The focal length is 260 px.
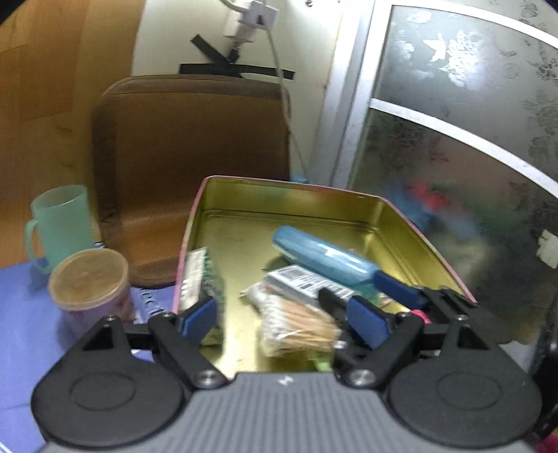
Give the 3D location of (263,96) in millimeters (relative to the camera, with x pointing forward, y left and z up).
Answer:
(402, 38, 248)

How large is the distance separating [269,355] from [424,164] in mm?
450

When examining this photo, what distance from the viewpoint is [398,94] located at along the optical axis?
441mm

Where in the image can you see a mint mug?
(59,223)

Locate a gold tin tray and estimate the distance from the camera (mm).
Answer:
(394, 223), 399 mm

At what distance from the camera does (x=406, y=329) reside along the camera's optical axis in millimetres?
85

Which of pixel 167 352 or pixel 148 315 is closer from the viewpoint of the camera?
pixel 167 352

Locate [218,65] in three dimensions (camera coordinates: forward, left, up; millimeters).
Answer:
(344, 109, 282)

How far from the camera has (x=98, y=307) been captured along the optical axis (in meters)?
0.164

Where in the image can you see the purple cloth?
(21, 314)

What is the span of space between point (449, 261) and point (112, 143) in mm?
626

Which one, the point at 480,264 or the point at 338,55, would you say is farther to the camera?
the point at 338,55

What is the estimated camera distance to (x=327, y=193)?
41.3 cm

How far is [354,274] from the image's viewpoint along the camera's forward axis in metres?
0.254

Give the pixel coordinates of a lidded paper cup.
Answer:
[91,282]

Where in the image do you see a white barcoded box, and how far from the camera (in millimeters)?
[307,282], 251 millimeters

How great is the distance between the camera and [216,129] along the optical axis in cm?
37.9

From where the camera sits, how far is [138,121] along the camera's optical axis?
11.67 inches

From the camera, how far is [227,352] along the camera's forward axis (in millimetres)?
214

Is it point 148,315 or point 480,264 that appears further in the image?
point 480,264

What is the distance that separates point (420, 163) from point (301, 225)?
0.275 m

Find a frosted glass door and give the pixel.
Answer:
[471, 157]

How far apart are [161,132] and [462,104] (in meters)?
0.515
